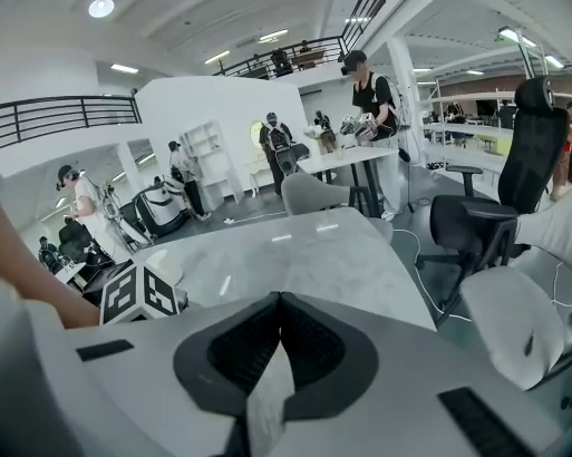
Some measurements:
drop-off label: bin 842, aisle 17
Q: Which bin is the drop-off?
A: The drop-off is bin 842.
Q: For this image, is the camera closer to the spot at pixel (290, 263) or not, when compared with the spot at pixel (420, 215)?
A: yes
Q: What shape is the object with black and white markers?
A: It is shaped like a cube with angled faces.
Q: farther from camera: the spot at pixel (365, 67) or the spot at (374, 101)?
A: the spot at (374, 101)
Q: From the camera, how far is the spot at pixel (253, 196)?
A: 362 cm
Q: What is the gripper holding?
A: Nothing clearly visible
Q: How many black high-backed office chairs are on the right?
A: One
